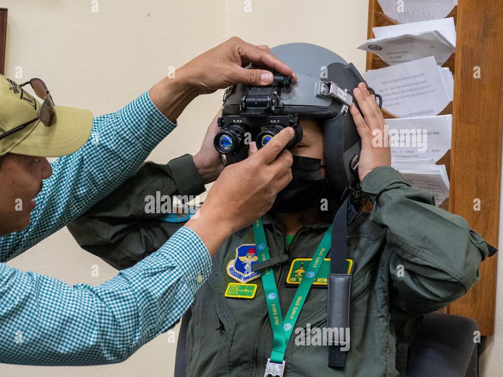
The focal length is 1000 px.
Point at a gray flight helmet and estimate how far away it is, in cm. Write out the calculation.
Position in the image: (334, 118)
Edge pixels: (308, 43), (354, 190)
Size in the image = √((354 − 308)² + (190 − 43)²) = 154 px
Physical size ≈ 25.7 cm
Distance from the camera = focal length × physical size ÷ size in the image = 1000 × 25.7 ÷ 154 = 166.9 cm
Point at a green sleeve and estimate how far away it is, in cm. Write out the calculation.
Position in the image: (423, 244)
Edge pixels: (376, 167), (456, 298)
Size in the image = √((456 − 376)² + (298 − 167)²) = 153 px
Physical size ≈ 23.8 cm
Distance from the camera = focal length × physical size ÷ size in the image = 1000 × 23.8 ÷ 153 = 155.6 cm
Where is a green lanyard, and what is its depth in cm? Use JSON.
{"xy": [275, 312], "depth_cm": 165.8}
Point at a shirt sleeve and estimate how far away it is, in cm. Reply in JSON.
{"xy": [42, 304], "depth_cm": 142.9}
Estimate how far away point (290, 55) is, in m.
1.708
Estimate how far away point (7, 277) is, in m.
1.419
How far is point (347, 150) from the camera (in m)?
1.661
